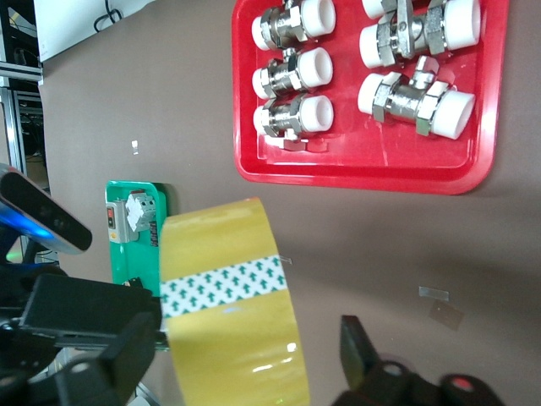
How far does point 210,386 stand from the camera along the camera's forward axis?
14.6 centimetres

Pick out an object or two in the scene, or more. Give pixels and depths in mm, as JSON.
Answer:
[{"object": "tape", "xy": [228, 339], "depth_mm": 147}]

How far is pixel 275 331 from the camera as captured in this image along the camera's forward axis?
0.486ft

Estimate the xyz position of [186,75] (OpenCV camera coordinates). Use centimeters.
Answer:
(-15.5, -23.2, 58.8)

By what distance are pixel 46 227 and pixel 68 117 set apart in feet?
3.109

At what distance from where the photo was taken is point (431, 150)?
13.13 inches

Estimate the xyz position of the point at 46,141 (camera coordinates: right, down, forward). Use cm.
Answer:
(-80.2, -22.3, 115.1)

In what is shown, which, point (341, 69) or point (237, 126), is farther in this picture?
point (237, 126)

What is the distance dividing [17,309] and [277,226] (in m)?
0.331

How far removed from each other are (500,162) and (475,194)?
3.5cm

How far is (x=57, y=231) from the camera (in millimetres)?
218

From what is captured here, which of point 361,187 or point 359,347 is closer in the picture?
point 359,347

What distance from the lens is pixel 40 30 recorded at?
41.17 inches

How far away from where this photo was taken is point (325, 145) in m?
0.415

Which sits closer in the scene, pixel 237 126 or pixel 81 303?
pixel 81 303

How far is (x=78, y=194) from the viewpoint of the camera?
3.300 ft

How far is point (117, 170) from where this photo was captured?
2.654 ft

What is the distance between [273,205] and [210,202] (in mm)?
146
